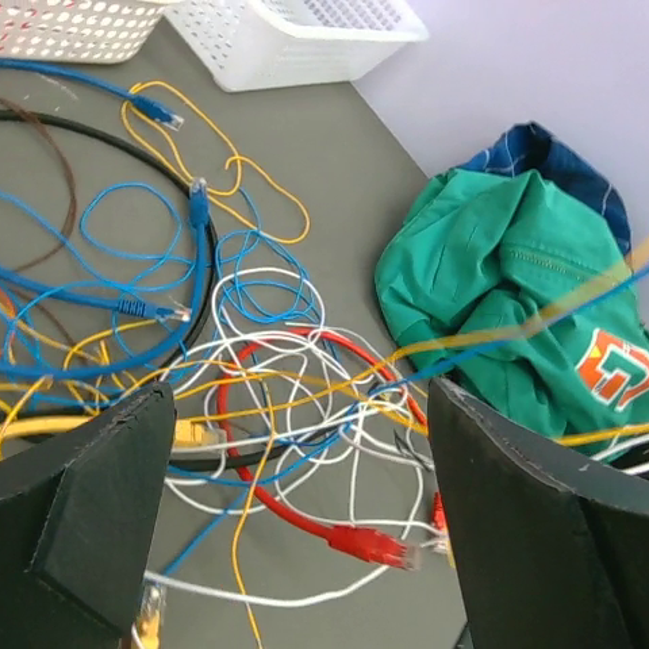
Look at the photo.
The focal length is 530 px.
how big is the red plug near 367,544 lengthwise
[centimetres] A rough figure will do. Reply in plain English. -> The actual length of the red plug near 367,544 is close to 4 cm.
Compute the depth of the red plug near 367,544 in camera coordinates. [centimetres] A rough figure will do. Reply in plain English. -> The camera is separated from the red plug near 367,544 by 25 cm.
